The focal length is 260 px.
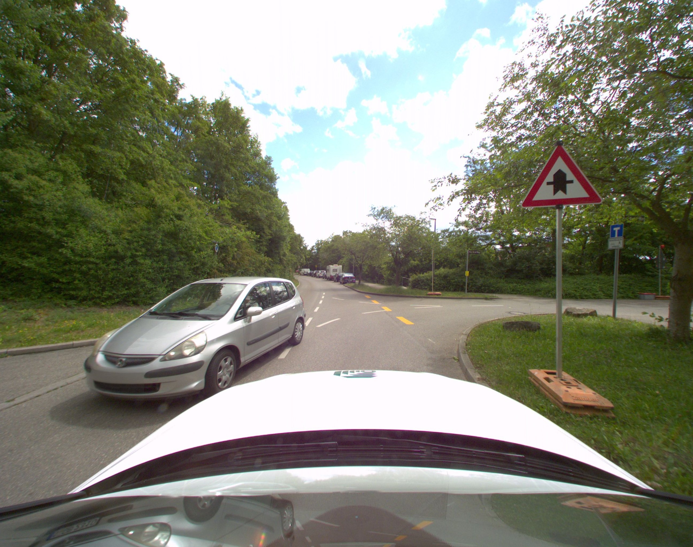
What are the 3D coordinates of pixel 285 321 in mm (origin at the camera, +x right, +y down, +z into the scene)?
(-1292, 970, 5097)

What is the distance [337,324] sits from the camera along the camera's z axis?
804cm

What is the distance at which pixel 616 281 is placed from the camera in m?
15.5

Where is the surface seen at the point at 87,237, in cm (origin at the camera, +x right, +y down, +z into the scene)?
(-721, -92, 709)

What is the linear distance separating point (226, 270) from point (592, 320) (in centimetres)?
1448

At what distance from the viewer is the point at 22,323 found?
5.66 metres

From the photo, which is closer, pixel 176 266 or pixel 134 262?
pixel 134 262

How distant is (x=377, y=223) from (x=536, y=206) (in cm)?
1576

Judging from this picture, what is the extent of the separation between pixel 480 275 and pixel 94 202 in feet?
68.5

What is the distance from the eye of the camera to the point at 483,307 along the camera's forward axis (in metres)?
11.6

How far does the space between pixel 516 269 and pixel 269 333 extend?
68.5ft

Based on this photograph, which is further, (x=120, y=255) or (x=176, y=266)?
(x=176, y=266)

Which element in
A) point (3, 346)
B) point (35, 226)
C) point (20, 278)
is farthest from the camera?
point (20, 278)

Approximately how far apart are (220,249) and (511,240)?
784 inches

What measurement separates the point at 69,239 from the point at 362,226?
51.6 ft

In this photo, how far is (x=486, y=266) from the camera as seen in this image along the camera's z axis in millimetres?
19635

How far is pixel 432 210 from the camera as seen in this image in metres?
5.28

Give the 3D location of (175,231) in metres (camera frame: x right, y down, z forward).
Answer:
(-6.06, -1.36, 8.94)

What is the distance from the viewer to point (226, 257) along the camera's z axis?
509 inches

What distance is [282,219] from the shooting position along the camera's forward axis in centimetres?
2357

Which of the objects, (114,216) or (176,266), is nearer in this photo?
(114,216)

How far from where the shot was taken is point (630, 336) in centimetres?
528

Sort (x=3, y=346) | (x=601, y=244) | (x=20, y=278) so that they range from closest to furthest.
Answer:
(x=3, y=346) → (x=20, y=278) → (x=601, y=244)
